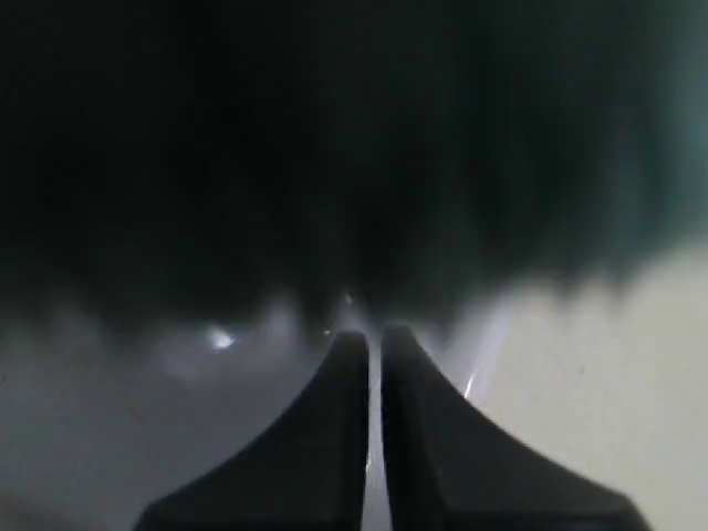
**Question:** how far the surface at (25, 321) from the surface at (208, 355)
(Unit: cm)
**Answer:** 3.9 cm

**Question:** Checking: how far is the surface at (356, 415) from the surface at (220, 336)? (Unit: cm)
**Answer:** 6.1 cm

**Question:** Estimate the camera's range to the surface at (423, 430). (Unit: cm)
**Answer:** 7.5 cm

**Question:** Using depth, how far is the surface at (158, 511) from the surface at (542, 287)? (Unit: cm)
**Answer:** 14.3 cm

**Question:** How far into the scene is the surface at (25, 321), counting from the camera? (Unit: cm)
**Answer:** 11.8 cm

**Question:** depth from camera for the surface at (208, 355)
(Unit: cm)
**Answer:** 13.1 cm

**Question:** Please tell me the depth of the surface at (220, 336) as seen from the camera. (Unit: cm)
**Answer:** 13.3 cm

